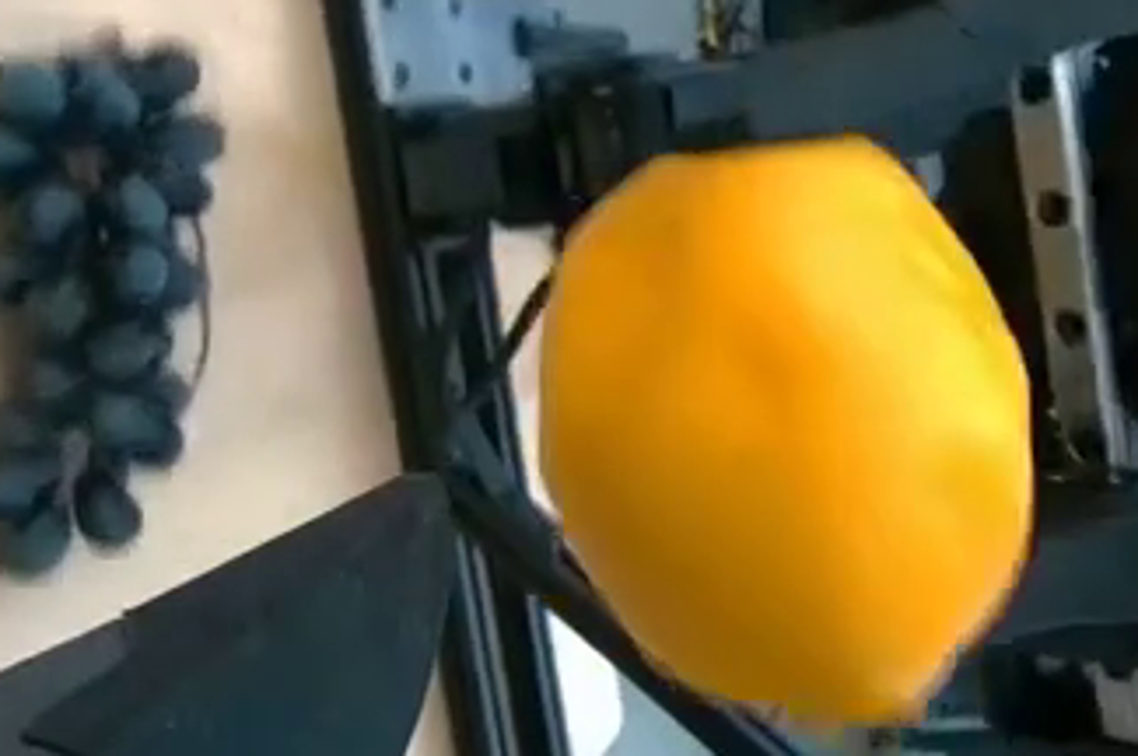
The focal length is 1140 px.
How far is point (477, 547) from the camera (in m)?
0.511
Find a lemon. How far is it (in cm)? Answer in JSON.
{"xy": [786, 428], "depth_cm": 10.6}
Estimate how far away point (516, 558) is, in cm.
50.0
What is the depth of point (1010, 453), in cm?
11.3
